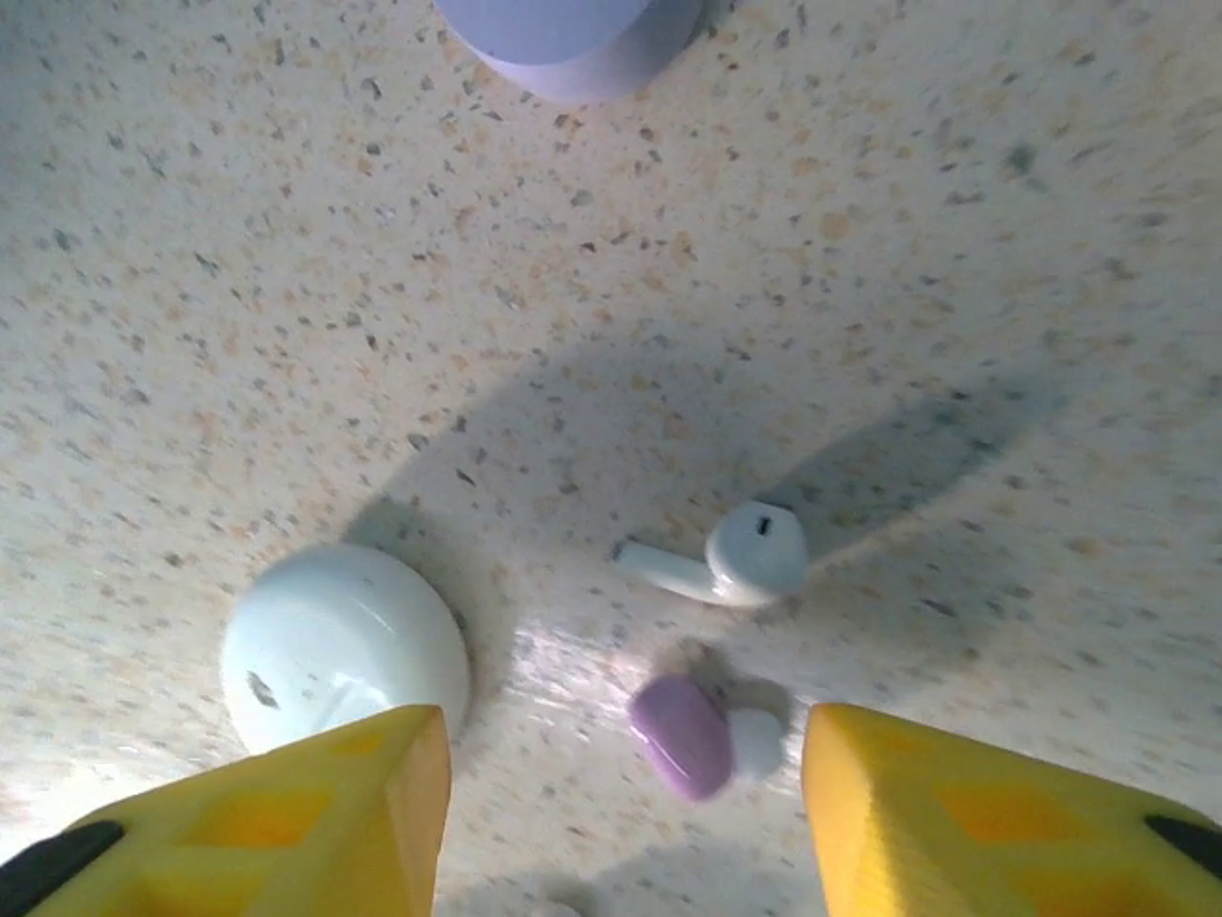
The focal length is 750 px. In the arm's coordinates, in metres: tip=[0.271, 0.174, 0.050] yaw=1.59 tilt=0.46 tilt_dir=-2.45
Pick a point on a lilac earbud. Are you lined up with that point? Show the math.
Lilac earbud: pixel (682, 738)
Where the gripper would land: (692, 636)
Offset right in the picture: about 0.001 m
Offset up in the picture: about -0.013 m
Picture right, in the arm's axes = (cos(yaw), sin(yaw)) = (cos(1.59), sin(1.59)) = (-0.019, 1.000)
Picture up, in the arm's axes = (-sin(yaw), cos(yaw)) = (-1.000, -0.019)
Move = offset right * picture right + offset up * picture up = 0.001 * (-0.019, 1.000) + (-0.013) * (-1.000, -0.019) = (0.013, 0.001) m
New position = tip + move = (0.271, 0.174) + (0.013, 0.001) = (0.284, 0.175) m
Length of the move = sqrt(0.013^2 + 0.001^2) = 0.013 m
Lined up (within 0.02 m)? 0.013 < 0.02, so yes
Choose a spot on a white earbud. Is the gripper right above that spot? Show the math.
White earbud: pixel (726, 558)
Where the gripper would land: (692, 636)
Offset right in the picture: about 0.008 m
Offset up in the picture: about 0.018 m
Picture right, in the arm's axes = (cos(yaw), sin(yaw)) = (cos(1.59), sin(1.59)) = (-0.019, 1.000)
Picture up, in the arm's axes = (-sin(yaw), cos(yaw)) = (-1.000, -0.019)
Move = offset right * picture right + offset up * picture up = 0.008 * (-0.019, 1.000) + 0.018 * (-1.000, -0.019) = (-0.018, 0.008) m
New position = tip + move = (0.271, 0.174) + (-0.018, 0.008) = (0.253, 0.182) m
Length of the move = sqrt((-0.018)^2 + 0.008^2) = 0.01970 m
Lined up (within 0.02 m)? 0.01970 < 0.02, so yes
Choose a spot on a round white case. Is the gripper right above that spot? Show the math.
Round white case: pixel (346, 648)
Where the gripper would land: (692, 636)
Offset right in the picture: about -0.057 m
Offset up in the picture: about 0.000 m
Picture right, in the arm's axes = (cos(yaw), sin(yaw)) = (cos(1.59), sin(1.59)) = (-0.019, 1.000)
Picture up, in the arm's axes = (-sin(yaw), cos(yaw)) = (-1.000, -0.019)
Move = offset right * picture right + offset up * picture up = -0.057 * (-0.019, 1.000) + 0.000 * (-1.000, -0.019) = (0.001, -0.057) m
New position = tip + move = (0.271, 0.174) + (0.001, -0.057) = (0.272, 0.117) m
Length of the move = sqrt(0.001^2 + (-0.057)^2) = 0.057 m
Lined up (within 0.02 m)? 0.057 >= 0.02, so no
